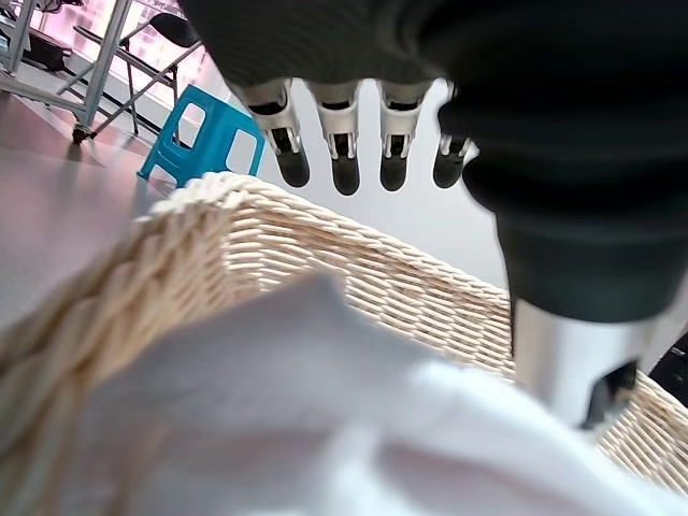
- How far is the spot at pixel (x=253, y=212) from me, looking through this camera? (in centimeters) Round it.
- Depth: 21 centimeters.
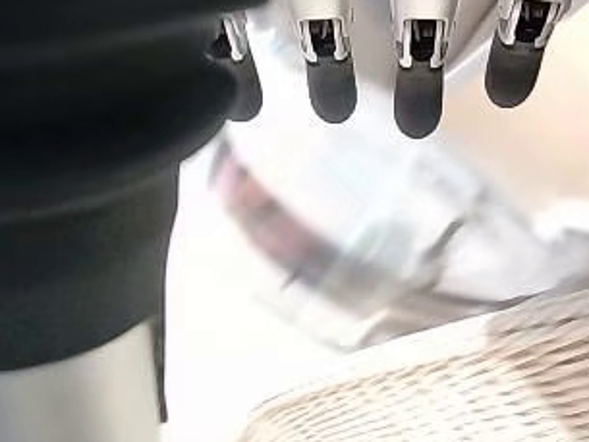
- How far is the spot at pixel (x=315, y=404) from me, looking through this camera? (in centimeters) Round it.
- Depth: 38 centimeters.
